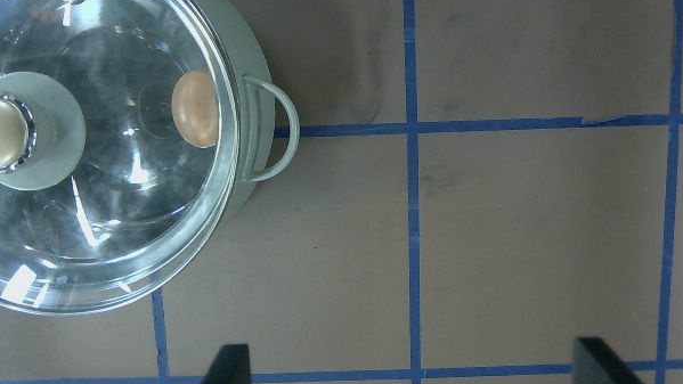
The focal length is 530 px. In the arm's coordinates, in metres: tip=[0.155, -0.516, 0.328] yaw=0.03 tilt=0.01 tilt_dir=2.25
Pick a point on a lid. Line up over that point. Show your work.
Lid: at (112, 199)
Spot straight below the gripper: (385, 192)
Gap right in the picture ≈ -0.219 m
Gap up in the picture ≈ 0.008 m
Picture right, in the arm's axes = (cos(yaw), sin(yaw)) = (cos(0.03), sin(0.03)) = (1.000, 0.030)
Picture up, in the arm's axes = (-sin(yaw), cos(yaw)) = (-0.030, 1.000)
Move = gap right × picture right + gap up × picture up = -0.219 × (1.000, 0.030) + 0.008 × (-0.030, 1.000) = (-0.219, 0.001) m
Goal = tip + move = (0.155, -0.516) + (-0.219, 0.001) = (-0.064, -0.515) m
Distance to move = √((-0.219)² + 0.001²) = 0.219 m
Lined up before the move (within 0.02 m)? 0.219 ≥ 0.02, so no
